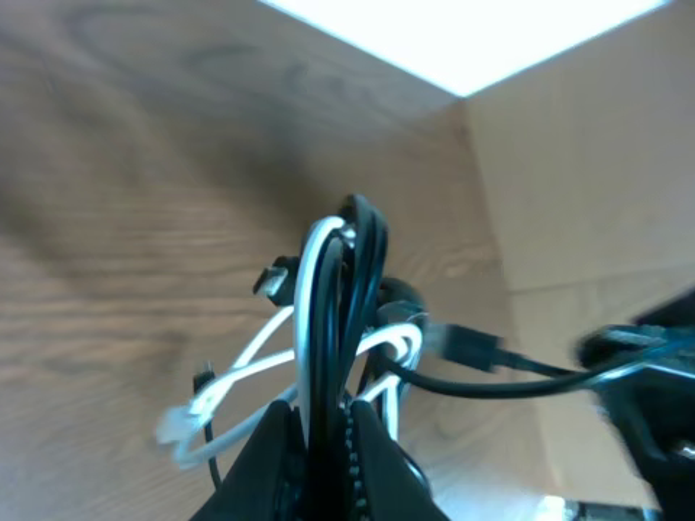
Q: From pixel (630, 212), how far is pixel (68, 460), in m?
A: 0.872 m.
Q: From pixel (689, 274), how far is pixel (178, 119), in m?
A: 0.807 m.
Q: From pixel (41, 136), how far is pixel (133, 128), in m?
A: 0.071 m.
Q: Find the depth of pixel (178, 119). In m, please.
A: 0.393 m.
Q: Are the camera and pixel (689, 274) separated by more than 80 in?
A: No.
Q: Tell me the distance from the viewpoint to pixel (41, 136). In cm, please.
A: 29.9 cm.
